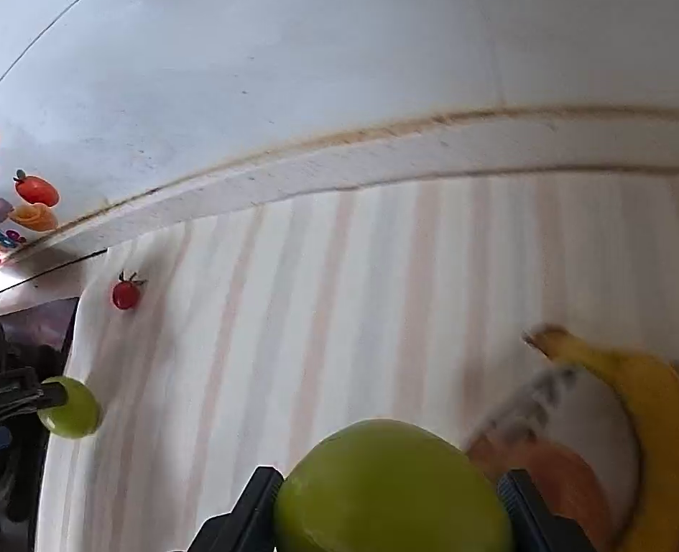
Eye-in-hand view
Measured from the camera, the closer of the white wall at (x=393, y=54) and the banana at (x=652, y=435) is the banana.
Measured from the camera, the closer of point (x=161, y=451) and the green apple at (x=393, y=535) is the green apple at (x=393, y=535).
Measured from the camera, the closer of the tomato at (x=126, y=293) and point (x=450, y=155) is point (x=450, y=155).
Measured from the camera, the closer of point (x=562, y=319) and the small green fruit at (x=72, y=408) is point (x=562, y=319).
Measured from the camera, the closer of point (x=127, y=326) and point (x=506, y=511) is point (x=506, y=511).
